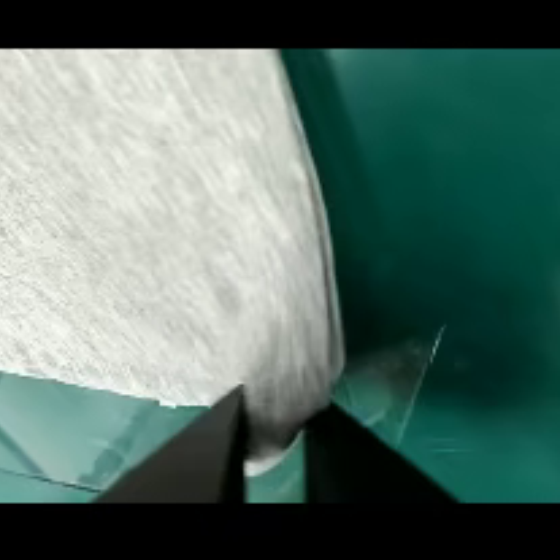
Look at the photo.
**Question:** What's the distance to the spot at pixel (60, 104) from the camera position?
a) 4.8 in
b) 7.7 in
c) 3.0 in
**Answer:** a

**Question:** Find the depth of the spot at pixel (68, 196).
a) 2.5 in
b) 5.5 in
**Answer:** b

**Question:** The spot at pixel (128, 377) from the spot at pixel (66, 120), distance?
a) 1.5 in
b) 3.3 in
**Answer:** b

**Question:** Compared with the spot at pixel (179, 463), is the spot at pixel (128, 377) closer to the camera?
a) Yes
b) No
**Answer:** b

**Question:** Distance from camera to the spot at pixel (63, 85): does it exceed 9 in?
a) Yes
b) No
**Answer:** b

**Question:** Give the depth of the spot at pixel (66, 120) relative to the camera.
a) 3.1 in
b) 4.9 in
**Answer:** b

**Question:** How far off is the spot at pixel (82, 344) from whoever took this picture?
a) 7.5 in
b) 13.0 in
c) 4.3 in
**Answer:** a

